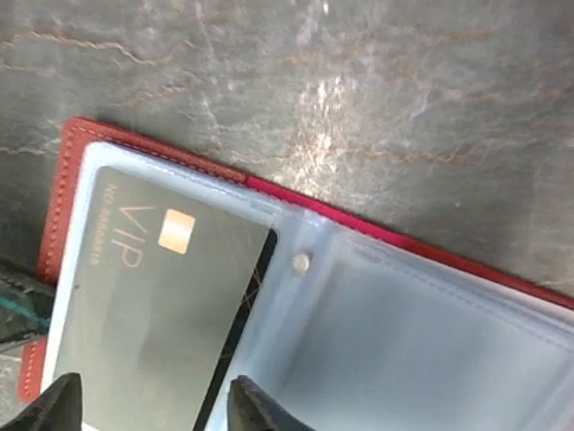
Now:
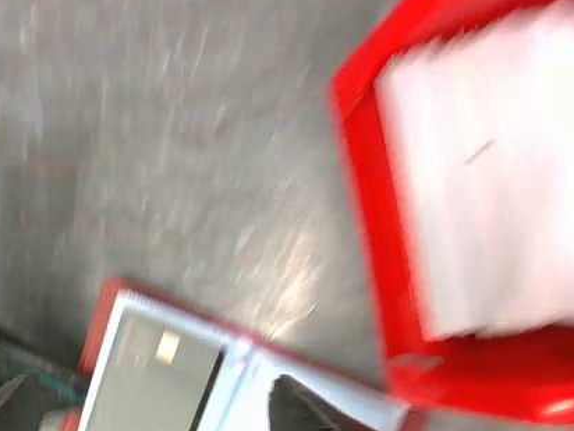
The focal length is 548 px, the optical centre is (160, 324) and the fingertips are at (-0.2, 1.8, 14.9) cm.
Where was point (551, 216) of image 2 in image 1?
out of view
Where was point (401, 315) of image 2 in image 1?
out of view
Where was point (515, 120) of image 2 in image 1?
out of view
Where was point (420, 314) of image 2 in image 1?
out of view
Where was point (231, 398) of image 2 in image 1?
[289, 316]
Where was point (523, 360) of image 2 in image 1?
out of view
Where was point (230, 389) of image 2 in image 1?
[286, 303]
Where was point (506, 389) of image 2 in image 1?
out of view
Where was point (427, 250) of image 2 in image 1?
out of view
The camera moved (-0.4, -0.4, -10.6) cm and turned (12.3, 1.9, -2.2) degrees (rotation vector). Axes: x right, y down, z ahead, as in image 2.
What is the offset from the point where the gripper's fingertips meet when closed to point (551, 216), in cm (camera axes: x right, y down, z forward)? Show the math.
Match in image 1: out of view, so can't triangulate
Depth by eye ≈ 14.8 cm
Right of the camera = (x - centre x) * depth / focal length = (551 - 160) * 14.8 / 548 = 10.6 cm
Down from the camera = (y - centre y) * depth / focal length = (216 - 324) * 14.8 / 548 = -2.9 cm
From the fingertips = (right, down, depth) - fingertips = (10.6, -2.9, 14.8) - (-0.2, 1.8, 14.9) = (10.8, -4.7, -0.1) cm
If I closed now, would that point be between the fingertips? no
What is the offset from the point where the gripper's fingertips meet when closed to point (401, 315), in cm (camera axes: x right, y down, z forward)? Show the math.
Match in image 1: out of view, so can't triangulate
Depth by eye ≈ 18.8 cm
Right of the camera = (x - centre x) * depth / focal length = (401 - 160) * 18.8 / 548 = 8.3 cm
Down from the camera = (y - centre y) * depth / focal length = (315 - 324) * 18.8 / 548 = -0.3 cm
From the fingertips = (right, down, depth) - fingertips = (8.3, -0.3, 18.8) - (-0.2, 1.8, 14.9) = (8.5, -2.1, 3.9) cm
If I closed now, would that point be between the fingertips? no
